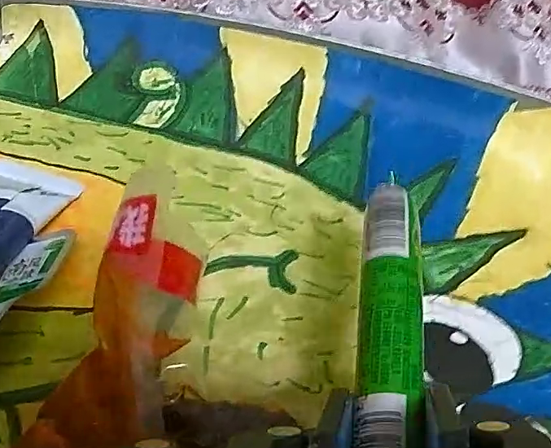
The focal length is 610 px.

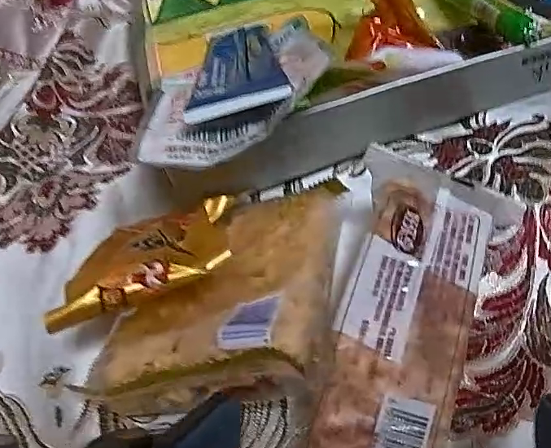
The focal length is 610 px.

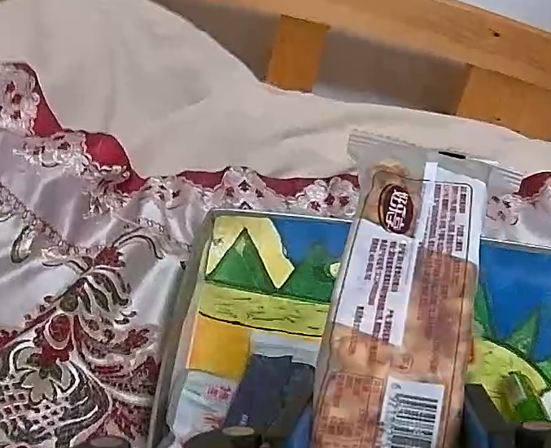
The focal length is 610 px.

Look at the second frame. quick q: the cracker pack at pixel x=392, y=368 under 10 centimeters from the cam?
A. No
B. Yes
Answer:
A
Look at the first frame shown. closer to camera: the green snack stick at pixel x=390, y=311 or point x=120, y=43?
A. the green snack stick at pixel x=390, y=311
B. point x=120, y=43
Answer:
A
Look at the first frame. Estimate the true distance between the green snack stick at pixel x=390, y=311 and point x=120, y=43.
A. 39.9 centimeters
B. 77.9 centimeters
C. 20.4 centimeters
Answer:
C
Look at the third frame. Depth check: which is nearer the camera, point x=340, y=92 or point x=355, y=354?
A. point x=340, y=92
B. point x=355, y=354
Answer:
B
